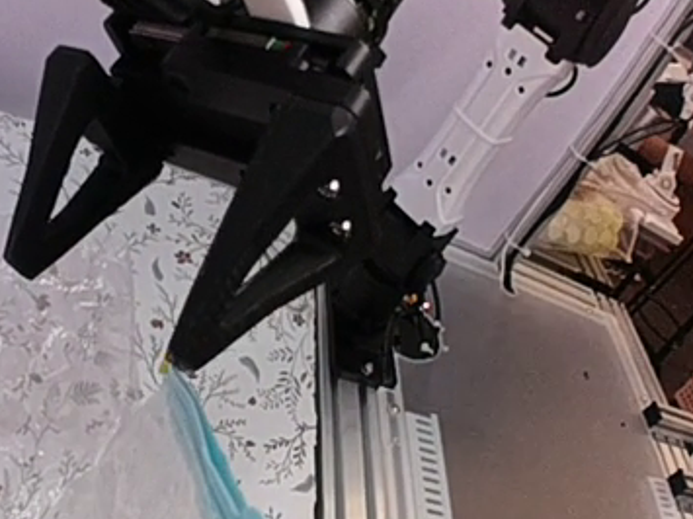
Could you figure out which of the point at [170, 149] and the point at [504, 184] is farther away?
The point at [504, 184].
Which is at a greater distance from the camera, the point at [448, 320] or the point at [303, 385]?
The point at [448, 320].
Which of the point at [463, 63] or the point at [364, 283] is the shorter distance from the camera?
The point at [364, 283].
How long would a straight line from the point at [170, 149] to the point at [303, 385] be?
Around 38.0 centimetres.
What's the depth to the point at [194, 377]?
Around 53.8 centimetres.
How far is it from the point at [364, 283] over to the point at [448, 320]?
Around 16.8 centimetres.
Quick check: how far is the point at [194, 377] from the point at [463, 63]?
Around 48.2 centimetres.
